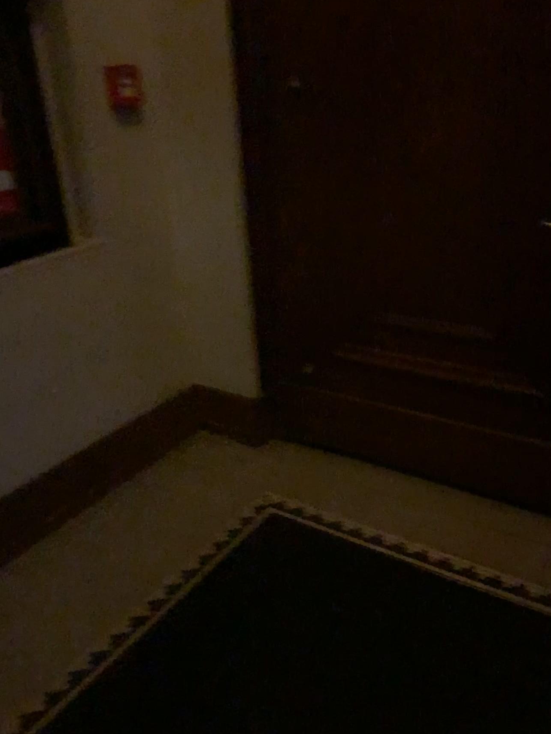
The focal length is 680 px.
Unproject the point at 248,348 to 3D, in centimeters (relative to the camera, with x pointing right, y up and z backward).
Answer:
(-12, 8, -287)

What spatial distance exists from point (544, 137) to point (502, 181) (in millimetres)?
178

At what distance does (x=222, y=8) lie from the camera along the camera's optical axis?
7.69 ft

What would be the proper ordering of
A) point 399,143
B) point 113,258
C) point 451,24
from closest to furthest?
1. point 451,24
2. point 399,143
3. point 113,258

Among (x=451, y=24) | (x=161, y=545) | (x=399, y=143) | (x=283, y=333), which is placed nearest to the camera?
(x=451, y=24)

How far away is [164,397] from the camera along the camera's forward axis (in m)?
2.99

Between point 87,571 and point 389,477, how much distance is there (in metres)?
1.17

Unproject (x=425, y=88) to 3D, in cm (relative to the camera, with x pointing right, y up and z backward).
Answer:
(47, 87, -212)

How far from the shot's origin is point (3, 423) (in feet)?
7.52

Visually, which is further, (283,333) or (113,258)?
(283,333)

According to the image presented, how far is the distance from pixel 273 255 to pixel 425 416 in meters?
0.86

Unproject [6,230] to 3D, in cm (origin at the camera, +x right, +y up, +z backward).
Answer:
(-88, 45, -222)

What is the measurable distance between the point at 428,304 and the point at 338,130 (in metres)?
0.68

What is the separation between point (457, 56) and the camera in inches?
79.7

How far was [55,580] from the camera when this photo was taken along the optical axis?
2252 mm

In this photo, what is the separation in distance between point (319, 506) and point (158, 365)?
36.5 inches

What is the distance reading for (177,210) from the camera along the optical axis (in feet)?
9.01

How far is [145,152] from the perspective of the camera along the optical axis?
8.48 feet

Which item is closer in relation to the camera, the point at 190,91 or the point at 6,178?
the point at 6,178

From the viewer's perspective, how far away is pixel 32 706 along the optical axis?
5.98 feet

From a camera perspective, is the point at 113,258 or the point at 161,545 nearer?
the point at 161,545

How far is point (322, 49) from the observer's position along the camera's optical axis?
2.24m

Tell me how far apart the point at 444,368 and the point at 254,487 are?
0.86 meters
